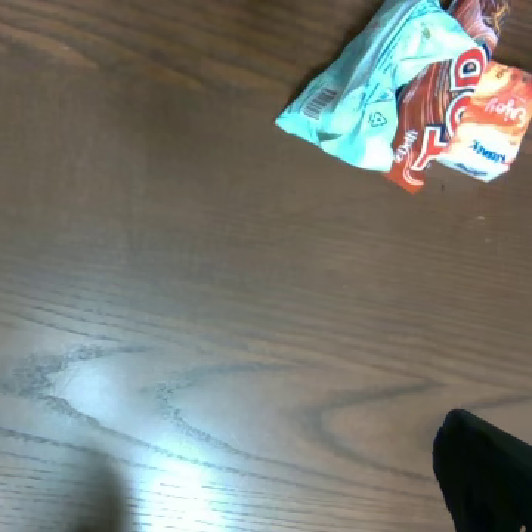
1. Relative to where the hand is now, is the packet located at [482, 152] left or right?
Easy: right.
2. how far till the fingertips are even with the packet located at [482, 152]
I'd say 245 millimetres.
